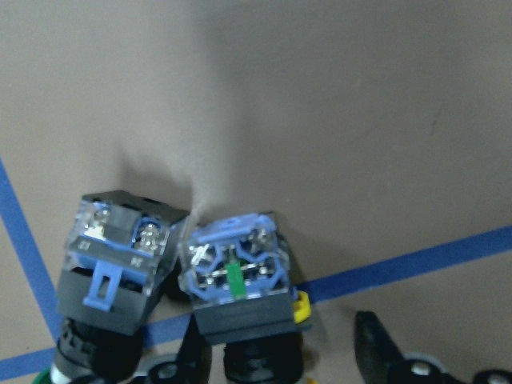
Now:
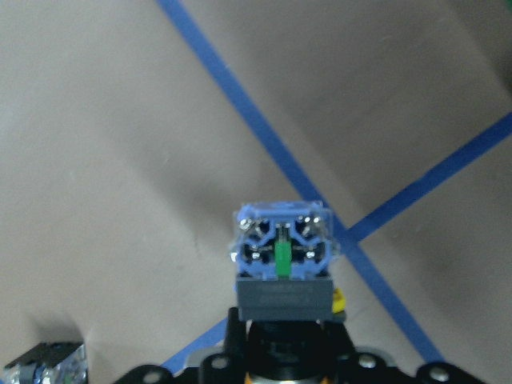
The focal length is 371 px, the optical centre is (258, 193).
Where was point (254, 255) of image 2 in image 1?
moved
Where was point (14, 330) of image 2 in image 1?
[60, 183]
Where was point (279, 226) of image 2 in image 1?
moved
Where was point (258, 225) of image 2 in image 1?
moved
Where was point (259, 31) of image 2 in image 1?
out of view
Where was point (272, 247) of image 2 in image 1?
moved
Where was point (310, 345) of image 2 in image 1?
moved
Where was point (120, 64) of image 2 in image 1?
out of view
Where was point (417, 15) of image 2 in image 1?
out of view
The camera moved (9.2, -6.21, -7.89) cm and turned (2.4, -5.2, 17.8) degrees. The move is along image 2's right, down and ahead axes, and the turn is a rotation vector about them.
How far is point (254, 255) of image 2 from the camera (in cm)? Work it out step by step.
Match in image 1: it moved, so can't triangulate
Estimated depth: about 14.0 cm
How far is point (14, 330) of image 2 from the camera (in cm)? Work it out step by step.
Match in image 1: (60, 183)
Lens distortion: small
Without the rotation = (60, 183) rotated by (-2.4, 5.2, -17.8) degrees = (109, 252)
Parallax in x = 109 - 14 = 95 px
Pixels from centre = 109 - 258 = -149 px
Depth = (focal length * move right - pixels from centre * move ahead) / parallax = (371 * 9.2 - (-149) * (-7.89)) / 95 = (3413.2 - 1175.61) / 95 = 2237.59 / 95 = 23.6 cm
